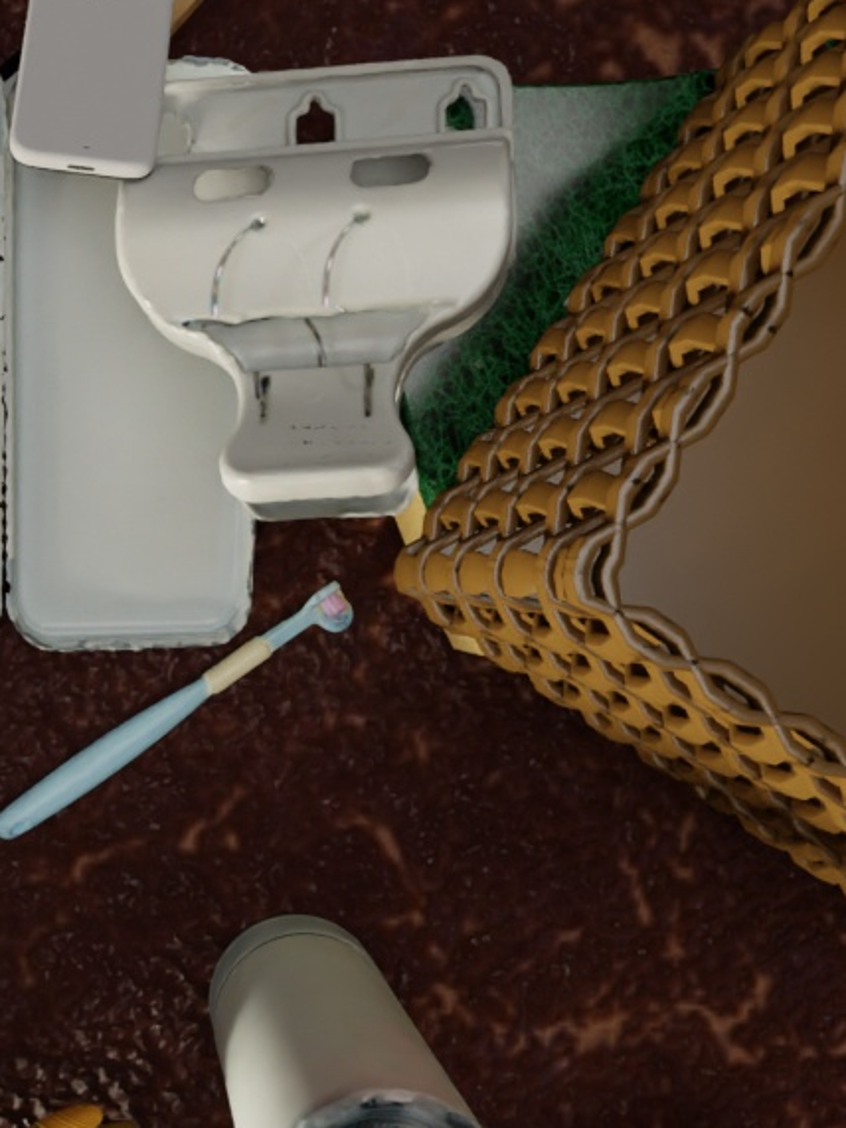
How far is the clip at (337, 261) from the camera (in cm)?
56.7
